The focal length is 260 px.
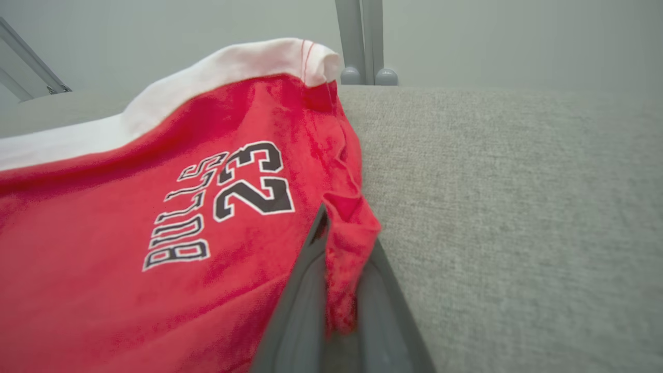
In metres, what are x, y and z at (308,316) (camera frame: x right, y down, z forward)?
(-0.006, 0.032, 0.062)

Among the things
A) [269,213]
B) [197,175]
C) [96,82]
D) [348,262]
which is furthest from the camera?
[96,82]

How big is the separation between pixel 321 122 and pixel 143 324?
4.30 inches

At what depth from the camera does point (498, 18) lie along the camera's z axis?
34.2cm

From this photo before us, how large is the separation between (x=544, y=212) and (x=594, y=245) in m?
0.02

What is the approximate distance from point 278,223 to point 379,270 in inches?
1.67

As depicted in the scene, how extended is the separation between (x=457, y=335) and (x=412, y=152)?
0.08 metres

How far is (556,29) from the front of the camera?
32.8 centimetres

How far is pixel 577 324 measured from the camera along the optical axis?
70mm

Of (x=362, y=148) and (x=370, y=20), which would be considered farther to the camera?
(x=370, y=20)

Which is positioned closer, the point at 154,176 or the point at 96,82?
the point at 154,176

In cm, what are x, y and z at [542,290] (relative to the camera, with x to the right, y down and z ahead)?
(6.5, 3.2, 7.7)

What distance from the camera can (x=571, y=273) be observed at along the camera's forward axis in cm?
7.9

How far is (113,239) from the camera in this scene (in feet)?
0.34

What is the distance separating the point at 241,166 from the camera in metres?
0.11

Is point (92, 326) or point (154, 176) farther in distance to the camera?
point (154, 176)

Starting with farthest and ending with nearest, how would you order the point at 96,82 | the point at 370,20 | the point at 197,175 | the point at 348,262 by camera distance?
1. the point at 96,82
2. the point at 370,20
3. the point at 197,175
4. the point at 348,262

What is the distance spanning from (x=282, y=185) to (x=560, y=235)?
0.339 ft

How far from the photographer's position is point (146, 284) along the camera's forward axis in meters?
0.09

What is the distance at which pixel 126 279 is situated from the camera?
0.297 feet

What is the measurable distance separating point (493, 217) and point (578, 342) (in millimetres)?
43

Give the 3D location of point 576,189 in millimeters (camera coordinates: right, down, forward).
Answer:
(96, 1, 99)

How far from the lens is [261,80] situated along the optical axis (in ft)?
0.44
